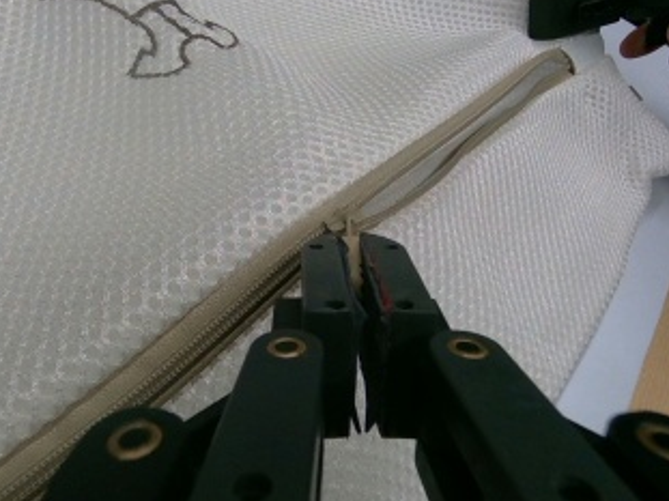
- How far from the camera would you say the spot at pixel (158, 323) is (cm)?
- around 9.8 cm
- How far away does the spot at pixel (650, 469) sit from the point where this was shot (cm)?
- around 5.7 cm
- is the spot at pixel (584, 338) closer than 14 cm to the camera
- no
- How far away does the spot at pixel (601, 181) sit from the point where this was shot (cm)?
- around 22.1 cm
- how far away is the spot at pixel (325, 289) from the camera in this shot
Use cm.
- around 8.6 cm
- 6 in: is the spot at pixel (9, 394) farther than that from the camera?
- no
